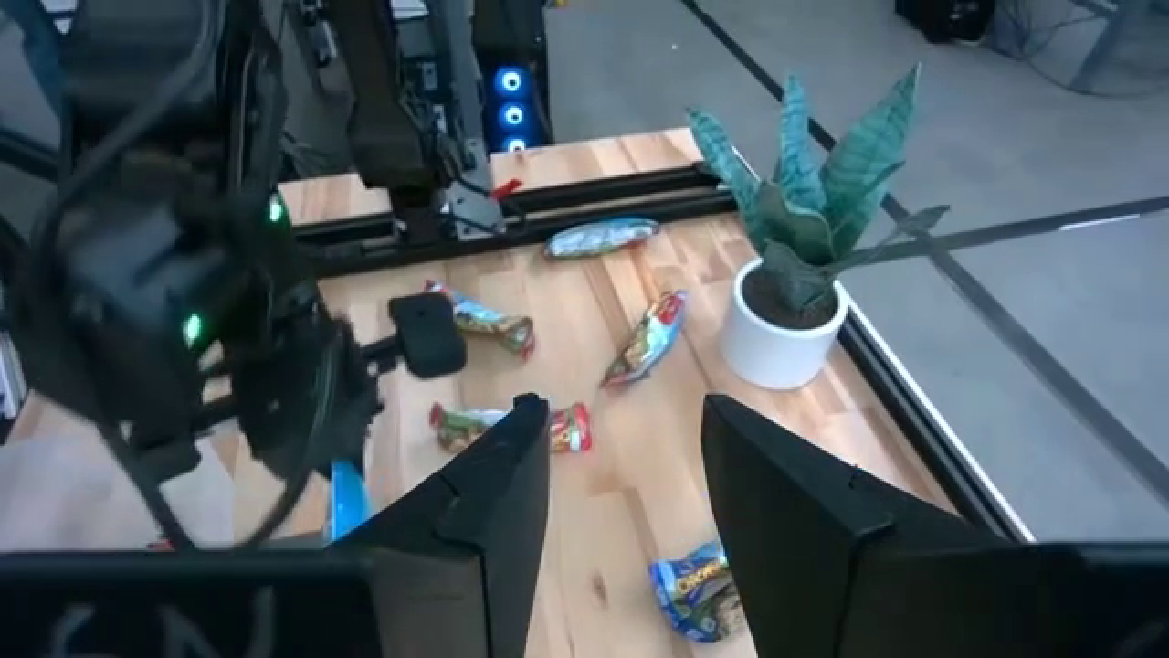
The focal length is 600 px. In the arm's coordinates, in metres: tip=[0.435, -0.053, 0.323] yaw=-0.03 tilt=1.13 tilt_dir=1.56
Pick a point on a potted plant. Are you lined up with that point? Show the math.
Potted plant: pixel (793, 275)
Spot straight below the gripper: below the picture
Error right in the picture ≈ 0.135 m
Error up in the picture ≈ 0.264 m
Picture right, in the arm's axes = (cos(yaw), sin(yaw)) = (cos(-0.03), sin(-0.03)) = (1.000, -0.030)
Picture up, in the arm's axes = (-sin(yaw), cos(yaw)) = (0.030, 1.000)
Move = error right × picture right + error up × picture up = 0.135 × (1.000, -0.030) + 0.264 × (0.030, 1.000) = (0.143, 0.260) m
Target = tip + move = (0.435, -0.053) + (0.143, 0.260) = (0.578, 0.207) m
Distance to move = √(0.143² + 0.260²) = 0.297 m
Lined up (within 0.02 m)? 0.297 ≥ 0.02, so no
